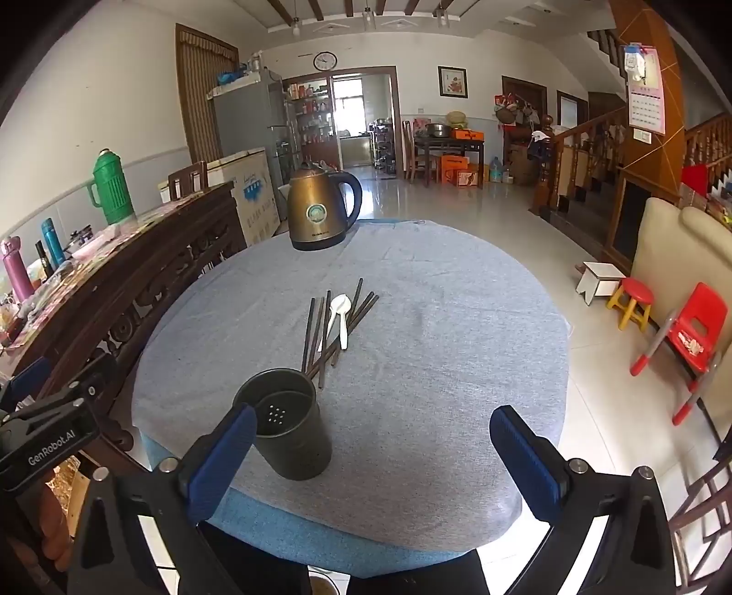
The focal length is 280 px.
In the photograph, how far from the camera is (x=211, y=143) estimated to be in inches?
83.65

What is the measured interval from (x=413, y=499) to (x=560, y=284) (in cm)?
186.3

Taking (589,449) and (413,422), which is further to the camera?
(589,449)

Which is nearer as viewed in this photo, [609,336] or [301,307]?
[301,307]

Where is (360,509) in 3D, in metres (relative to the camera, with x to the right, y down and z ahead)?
(-0.011, 0.189, 0.240)

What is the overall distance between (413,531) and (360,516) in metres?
0.055

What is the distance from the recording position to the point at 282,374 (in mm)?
263

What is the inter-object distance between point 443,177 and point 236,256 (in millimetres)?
3963

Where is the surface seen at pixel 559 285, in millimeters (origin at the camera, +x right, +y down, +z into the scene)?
(1261, -250, 1563)

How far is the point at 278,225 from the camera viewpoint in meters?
2.696

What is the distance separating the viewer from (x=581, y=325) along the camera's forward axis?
1.249 metres

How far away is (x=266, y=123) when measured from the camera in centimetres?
222.2

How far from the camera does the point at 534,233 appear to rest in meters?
2.252

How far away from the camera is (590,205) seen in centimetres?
213.9

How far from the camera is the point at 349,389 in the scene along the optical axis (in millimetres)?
368

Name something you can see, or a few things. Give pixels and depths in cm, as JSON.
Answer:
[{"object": "dark cylindrical holder", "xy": [293, 435], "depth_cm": 21.6}, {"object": "dark chopsticks", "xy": [354, 323], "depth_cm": 47.3}, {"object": "bench", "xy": [458, 321], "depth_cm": 45.6}, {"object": "bronze electric kettle", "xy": [320, 211], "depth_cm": 67.3}]

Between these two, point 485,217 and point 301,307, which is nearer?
point 301,307

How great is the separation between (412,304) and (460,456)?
0.952 feet
